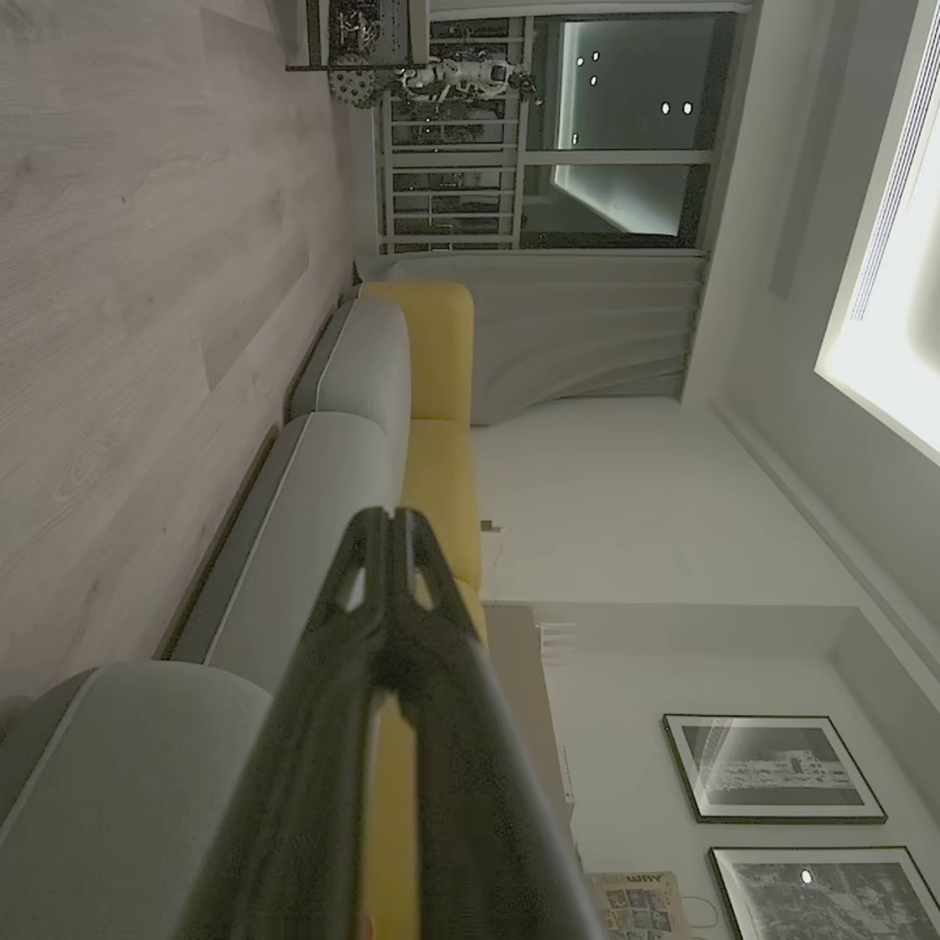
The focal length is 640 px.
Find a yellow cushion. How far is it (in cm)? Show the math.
Pixel: (436, 302)
Opposite edges: (417, 281), (417, 418)
Apparent size = 418 - 281 = 137 px
Actual size ≈ 64.4 cm
Distance = focal length · actual size / apparent size = 640 · 64.4 / 137 = 300.8 cm
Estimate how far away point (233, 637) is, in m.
1.080
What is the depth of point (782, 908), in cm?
181.5
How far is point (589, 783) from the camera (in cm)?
212.3
